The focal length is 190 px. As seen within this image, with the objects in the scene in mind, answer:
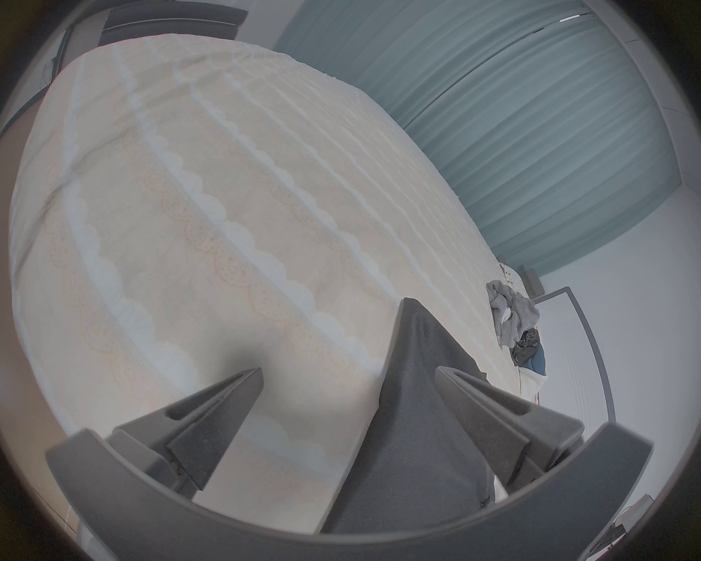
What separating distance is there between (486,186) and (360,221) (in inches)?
59.07

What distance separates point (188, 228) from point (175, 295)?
4.3 cm

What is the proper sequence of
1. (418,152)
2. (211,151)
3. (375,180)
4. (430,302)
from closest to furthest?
1. (211,151)
2. (430,302)
3. (375,180)
4. (418,152)

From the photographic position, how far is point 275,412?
0.085 metres

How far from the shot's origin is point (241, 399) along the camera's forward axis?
0.219ft

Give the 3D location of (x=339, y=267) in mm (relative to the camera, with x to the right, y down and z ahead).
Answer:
(-9, -11, 156)

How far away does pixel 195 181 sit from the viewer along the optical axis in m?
0.101

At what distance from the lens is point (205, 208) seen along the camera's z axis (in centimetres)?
10.1

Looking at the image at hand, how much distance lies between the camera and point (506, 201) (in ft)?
3.626

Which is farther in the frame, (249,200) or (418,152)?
(418,152)

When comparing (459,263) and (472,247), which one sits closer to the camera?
(459,263)

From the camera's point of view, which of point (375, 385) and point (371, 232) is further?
point (371, 232)

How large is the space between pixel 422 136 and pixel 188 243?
1581 mm

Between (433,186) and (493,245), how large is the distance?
1217 mm

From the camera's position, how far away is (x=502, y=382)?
339mm

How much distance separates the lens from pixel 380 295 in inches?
6.92

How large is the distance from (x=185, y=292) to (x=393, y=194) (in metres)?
0.305

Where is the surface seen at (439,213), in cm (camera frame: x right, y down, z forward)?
(23.4, -17.7, 45.2)

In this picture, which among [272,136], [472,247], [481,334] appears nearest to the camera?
[272,136]

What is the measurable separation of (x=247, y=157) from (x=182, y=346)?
0.158m

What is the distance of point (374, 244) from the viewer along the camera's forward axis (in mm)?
200

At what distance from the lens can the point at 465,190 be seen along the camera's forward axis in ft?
3.981

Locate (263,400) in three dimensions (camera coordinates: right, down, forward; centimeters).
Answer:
(-4.6, 6.2, 8.3)
